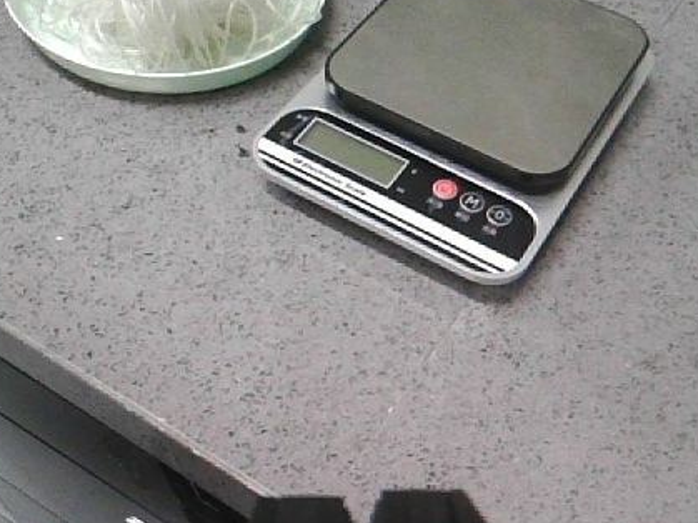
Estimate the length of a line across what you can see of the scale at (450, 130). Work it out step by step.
True size: about 14.2 cm
Edges: (348, 35), (581, 181)
Size in the image = sqrt((581 - 348)^2 + (181 - 35)^2) = 275 px
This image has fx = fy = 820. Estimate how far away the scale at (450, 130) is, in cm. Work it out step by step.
Distance from the camera = focal length * true size / size in the image = 820 * 14.2 / 275 = 42.3 cm
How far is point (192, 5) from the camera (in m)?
0.417
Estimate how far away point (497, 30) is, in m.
0.441
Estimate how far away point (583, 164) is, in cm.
41.1
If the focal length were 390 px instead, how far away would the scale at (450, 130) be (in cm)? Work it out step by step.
Distance from the camera = focal length * true size / size in the image = 390 * 14.2 / 275 = 20.1 cm
